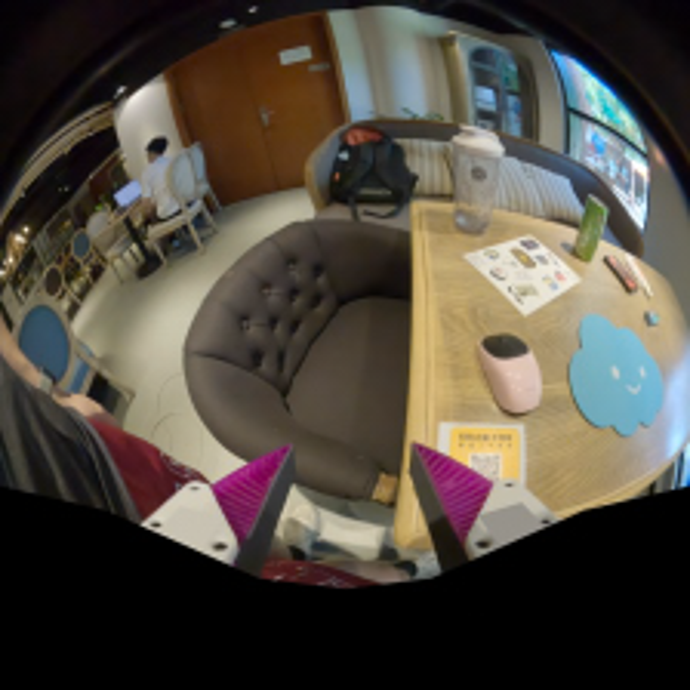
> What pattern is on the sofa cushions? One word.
Striped
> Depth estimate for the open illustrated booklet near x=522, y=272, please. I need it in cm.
37.2 cm
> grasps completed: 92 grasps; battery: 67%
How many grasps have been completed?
92 grasps have been completed.
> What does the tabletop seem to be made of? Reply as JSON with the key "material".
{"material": "wood"}
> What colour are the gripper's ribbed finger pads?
Bright purple-magenta
